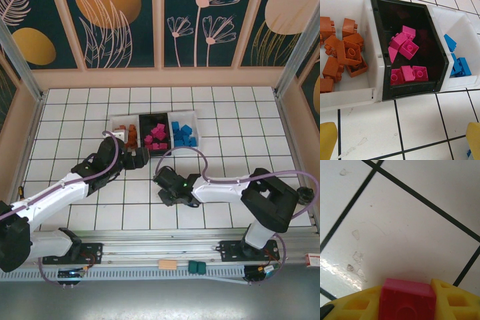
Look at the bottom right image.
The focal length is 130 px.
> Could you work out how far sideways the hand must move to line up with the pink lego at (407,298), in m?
Looks like 0.001 m to the right.
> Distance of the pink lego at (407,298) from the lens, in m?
0.075 m or so.
